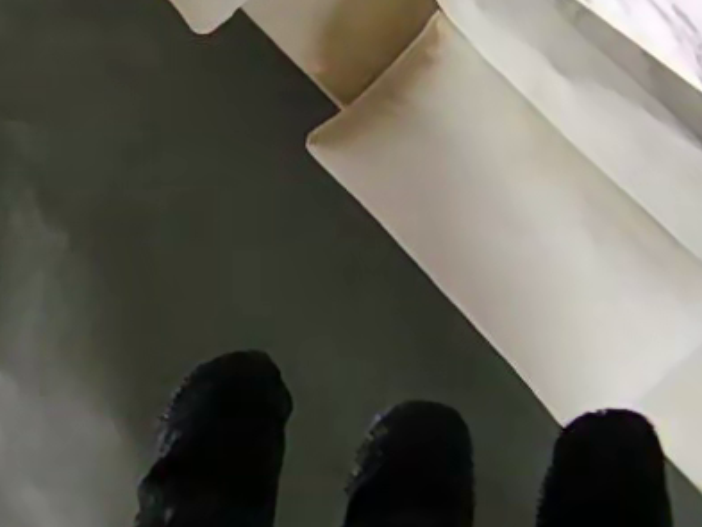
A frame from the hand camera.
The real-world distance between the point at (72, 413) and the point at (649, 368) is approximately 407 millimetres.
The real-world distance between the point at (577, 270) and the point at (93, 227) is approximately 358 millimetres.
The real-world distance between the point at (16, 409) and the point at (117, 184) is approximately 185 millimetres.
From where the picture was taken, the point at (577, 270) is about 686 millimetres away.
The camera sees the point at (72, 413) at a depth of 702 millimetres.
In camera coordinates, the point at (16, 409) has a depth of 713 millimetres.
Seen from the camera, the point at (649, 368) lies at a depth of 660 millimetres.
